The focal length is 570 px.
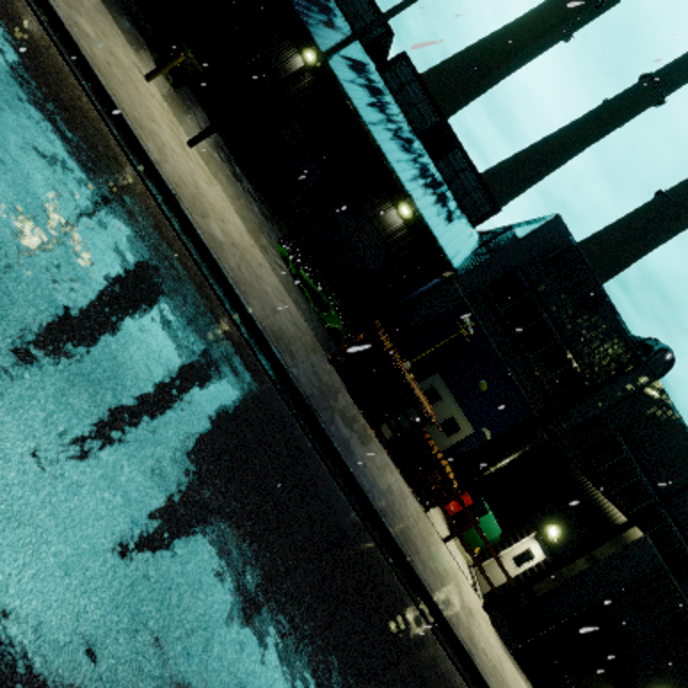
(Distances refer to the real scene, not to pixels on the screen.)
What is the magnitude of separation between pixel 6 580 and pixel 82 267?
3883 millimetres

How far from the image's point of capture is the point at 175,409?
6.75 m

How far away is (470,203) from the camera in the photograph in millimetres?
32809

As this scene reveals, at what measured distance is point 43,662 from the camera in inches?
139

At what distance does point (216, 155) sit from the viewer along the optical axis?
1992 cm

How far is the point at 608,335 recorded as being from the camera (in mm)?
23292

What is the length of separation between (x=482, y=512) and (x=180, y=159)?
591 inches

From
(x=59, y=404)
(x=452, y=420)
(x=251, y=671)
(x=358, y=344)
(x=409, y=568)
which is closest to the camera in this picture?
(x=59, y=404)

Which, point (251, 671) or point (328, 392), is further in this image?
point (328, 392)

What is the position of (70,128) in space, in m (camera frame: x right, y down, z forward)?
(-4.18, -3.33, 8.61)

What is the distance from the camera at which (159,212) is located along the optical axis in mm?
10416

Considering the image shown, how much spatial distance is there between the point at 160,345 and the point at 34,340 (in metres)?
2.33

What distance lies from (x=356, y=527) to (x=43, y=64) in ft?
31.4

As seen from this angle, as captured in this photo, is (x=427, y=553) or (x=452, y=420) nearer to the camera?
(x=427, y=553)

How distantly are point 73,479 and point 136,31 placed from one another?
64.1ft

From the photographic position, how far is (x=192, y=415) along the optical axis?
7101mm

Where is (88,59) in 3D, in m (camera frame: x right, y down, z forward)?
(-4.86, -5.45, 10.59)

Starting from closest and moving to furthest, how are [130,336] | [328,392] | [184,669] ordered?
[184,669] < [130,336] < [328,392]

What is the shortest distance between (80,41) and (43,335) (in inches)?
338

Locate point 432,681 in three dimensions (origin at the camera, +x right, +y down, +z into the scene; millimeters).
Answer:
(1497, 5550, 9906)

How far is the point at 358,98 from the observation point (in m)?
24.4

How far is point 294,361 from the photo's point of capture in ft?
40.7

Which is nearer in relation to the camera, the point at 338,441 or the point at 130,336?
the point at 130,336
